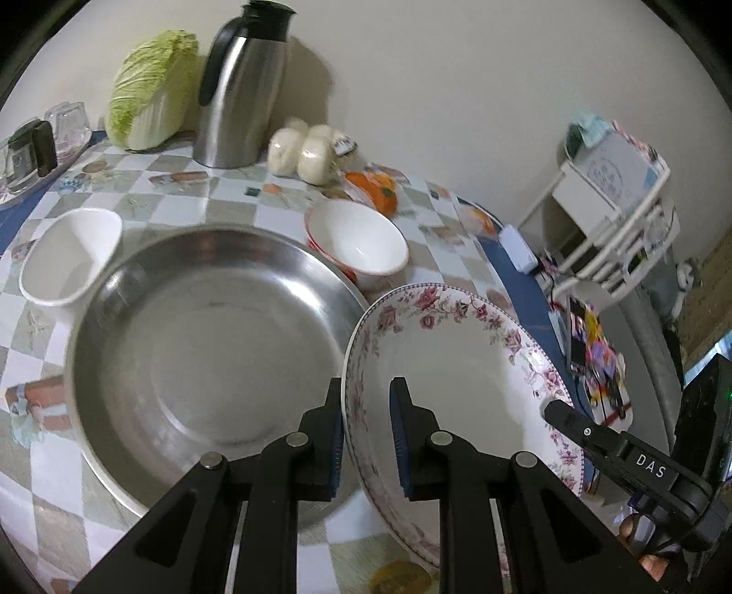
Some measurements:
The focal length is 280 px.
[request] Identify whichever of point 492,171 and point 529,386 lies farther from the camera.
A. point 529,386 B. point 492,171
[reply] B
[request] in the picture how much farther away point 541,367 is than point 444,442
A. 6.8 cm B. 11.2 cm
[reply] B
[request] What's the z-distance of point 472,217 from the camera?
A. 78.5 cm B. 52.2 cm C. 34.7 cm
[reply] B
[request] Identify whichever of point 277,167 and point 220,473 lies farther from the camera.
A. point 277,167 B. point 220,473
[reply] A
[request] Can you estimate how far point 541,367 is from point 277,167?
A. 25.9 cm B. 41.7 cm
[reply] B
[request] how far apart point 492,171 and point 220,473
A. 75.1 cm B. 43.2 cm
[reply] A
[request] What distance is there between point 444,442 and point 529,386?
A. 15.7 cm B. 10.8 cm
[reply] A
